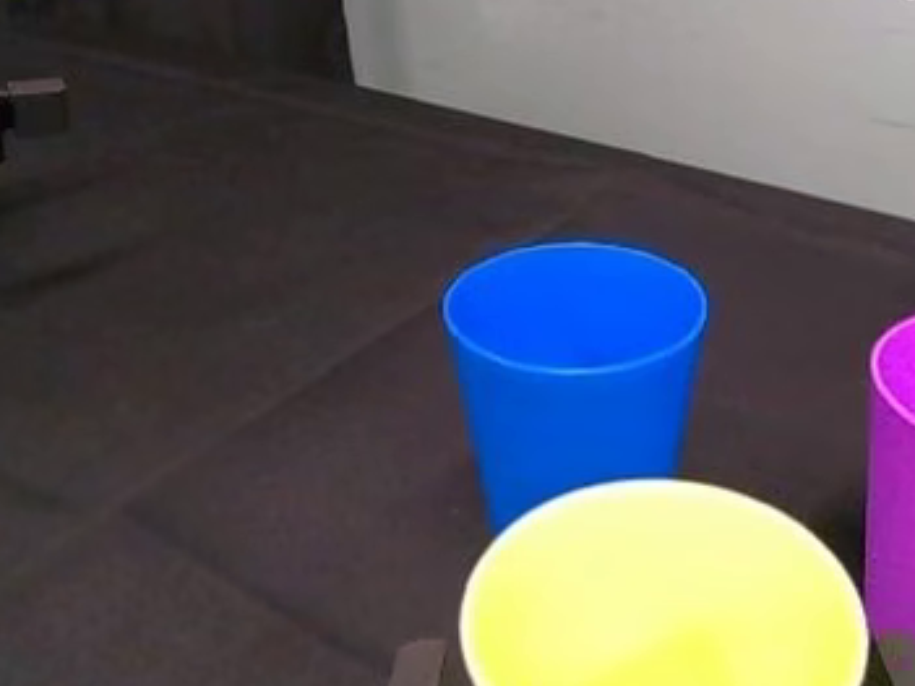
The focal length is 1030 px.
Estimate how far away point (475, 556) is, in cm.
28.8
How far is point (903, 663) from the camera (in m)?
0.17
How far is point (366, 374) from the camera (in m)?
0.37
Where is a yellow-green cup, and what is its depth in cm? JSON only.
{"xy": [668, 635], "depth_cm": 19.7}
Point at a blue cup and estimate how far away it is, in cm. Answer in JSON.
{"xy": [574, 337], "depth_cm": 28.8}
